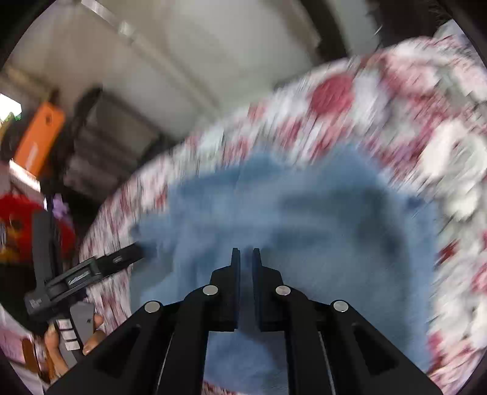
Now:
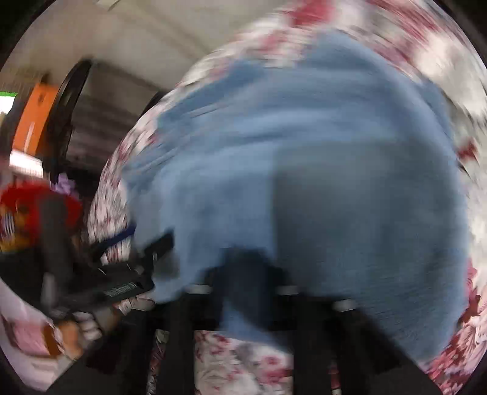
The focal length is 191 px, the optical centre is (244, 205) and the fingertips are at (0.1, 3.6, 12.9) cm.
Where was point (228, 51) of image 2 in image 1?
[246, 127]
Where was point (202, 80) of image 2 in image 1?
[216, 151]
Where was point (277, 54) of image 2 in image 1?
[294, 148]
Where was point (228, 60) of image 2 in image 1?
[245, 141]
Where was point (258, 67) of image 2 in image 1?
[274, 161]
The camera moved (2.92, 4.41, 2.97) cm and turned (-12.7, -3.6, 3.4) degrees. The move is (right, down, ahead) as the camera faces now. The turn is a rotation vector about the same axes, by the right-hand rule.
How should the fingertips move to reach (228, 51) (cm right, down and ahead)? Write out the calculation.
Match in image 1: (246, 127)
Lens distortion: too large to triangulate
Depth ≈ 18.8 cm
Right of the camera ≈ -2.1 cm
Down from the camera ≈ -20.3 cm
Offset = (right, down, depth) - fingertips = (-2.1, -20.3, 18.8) - (0.1, 3.6, 12.9) = (-2.2, -23.9, 5.9) cm
If I closed now, would that point be between the fingertips? no
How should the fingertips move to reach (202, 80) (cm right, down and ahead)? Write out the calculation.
Match in image 1: (216, 151)
Lens distortion: too large to triangulate
Depth ≈ 22.2 cm
Right of the camera ≈ -6.0 cm
Down from the camera ≈ -17.9 cm
Offset = (right, down, depth) - fingertips = (-6.0, -17.9, 22.2) - (0.1, 3.6, 12.9) = (-6.1, -21.5, 9.3) cm
If I closed now, would that point be between the fingertips? no
